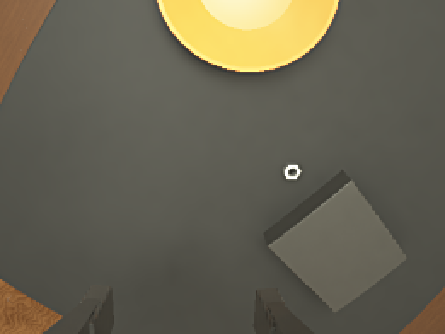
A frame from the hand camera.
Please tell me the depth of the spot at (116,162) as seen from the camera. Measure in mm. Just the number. 322
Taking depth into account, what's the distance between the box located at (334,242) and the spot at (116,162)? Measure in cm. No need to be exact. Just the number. 21
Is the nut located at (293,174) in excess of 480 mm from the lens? No
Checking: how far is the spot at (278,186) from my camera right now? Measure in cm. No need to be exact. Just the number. 34
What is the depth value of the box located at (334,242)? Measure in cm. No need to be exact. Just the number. 34
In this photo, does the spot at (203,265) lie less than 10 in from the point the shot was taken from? No
